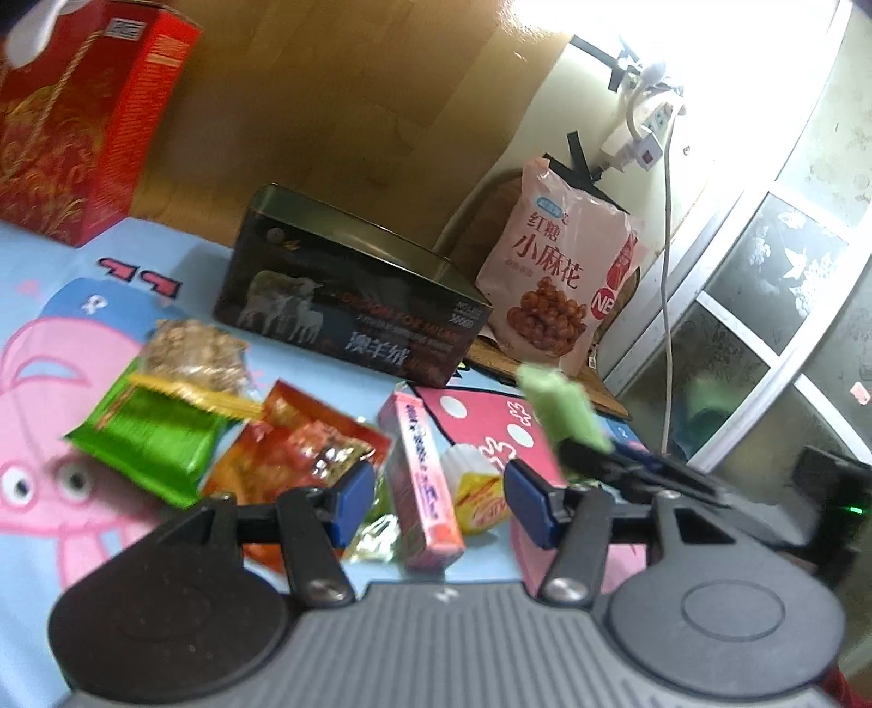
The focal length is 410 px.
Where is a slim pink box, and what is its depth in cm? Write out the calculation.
Pixel: (423, 480)
Edge pixels: (388, 488), (445, 478)
Span in the image = sqrt((445 - 388)^2 + (488 - 478)^2) = 58 px
Actual span: about 3.2 cm
Depth = focal length * actual span / span in the image = 410 * 3.2 / 58 = 22.6 cm
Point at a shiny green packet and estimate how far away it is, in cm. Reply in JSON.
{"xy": [147, 441], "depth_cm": 13.1}
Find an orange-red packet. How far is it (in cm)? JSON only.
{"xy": [295, 447], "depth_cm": 17.9}
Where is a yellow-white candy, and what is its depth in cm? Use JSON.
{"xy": [477, 490], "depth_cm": 21.2}
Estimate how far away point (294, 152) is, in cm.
35.0
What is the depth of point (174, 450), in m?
0.138
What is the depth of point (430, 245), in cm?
49.5
